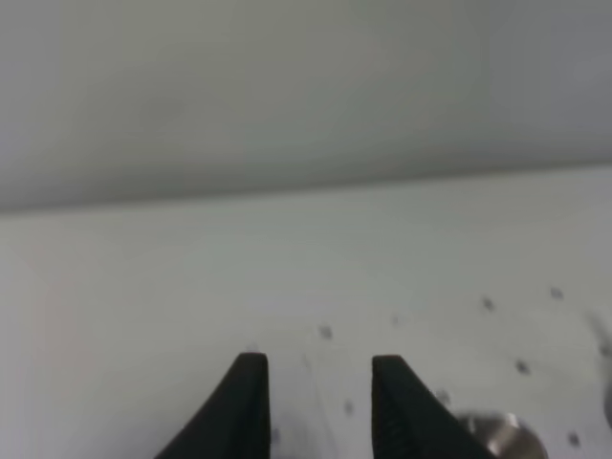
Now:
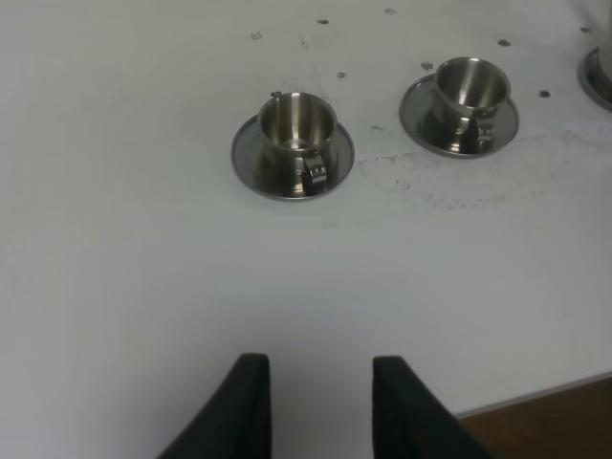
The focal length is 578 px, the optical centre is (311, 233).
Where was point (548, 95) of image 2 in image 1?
[579, 444]
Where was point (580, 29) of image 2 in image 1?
[599, 349]
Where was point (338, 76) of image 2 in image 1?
[345, 408]
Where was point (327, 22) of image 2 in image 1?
[331, 333]
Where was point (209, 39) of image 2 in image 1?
[201, 357]
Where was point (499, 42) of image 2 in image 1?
[517, 366]
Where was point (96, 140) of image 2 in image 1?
out of view
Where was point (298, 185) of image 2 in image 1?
out of view
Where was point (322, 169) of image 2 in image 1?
out of view
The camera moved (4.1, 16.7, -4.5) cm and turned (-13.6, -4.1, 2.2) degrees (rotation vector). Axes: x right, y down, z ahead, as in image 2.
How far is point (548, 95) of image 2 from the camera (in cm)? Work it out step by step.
In image 1: (579, 444)
Lens distortion: small
Corrected for the turn = (579, 444) rotated by (13.6, 4.1, -2.2) degrees = (620, 292)
Parallax in y = 292 - 95 = 197 px
Pixels from centre = 292 - 233 = 59 px
Depth = (focal length * move down - pixels from centre * move ahead) / parallax = (578 * 16.7 - 59 * (-4.5)) / 197 = (9652.6 - (-265.5)) / 197 = 9918.1 / 197 = 50.3 cm
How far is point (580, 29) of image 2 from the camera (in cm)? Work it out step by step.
In image 1: (599, 349)
Lens distortion: small
Corrected for the turn = (599, 349) rotated by (13.6, 4.1, -2.2) degrees = (649, 200)
Parallax in y = 200 - 29 = 171 px
Pixels from centre = 200 - 233 = -33 px
Depth = (focal length * move down - pixels from centre * move ahead) / parallax = (578 * 16.7 - (-33) * (-4.5)) / 171 = (9652.6 - 148.5) / 171 = 9504.1 / 171 = 55.6 cm
